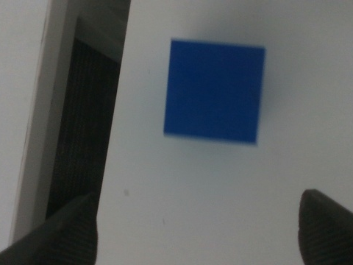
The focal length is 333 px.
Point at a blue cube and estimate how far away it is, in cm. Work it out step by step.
Position in the image: (214, 90)
Endpoints: (166, 86), (261, 96)
Size in the image = sqrt((261 - 166)**2 + (96 - 86)**2) = 96 px
True size ~ 5.3 cm
Distance from the camera = focal length * true size / size in the image = 333 * 5.3 / 96 = 18.4 cm
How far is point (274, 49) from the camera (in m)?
0.22
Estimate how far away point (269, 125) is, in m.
0.22
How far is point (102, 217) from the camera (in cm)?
23.7
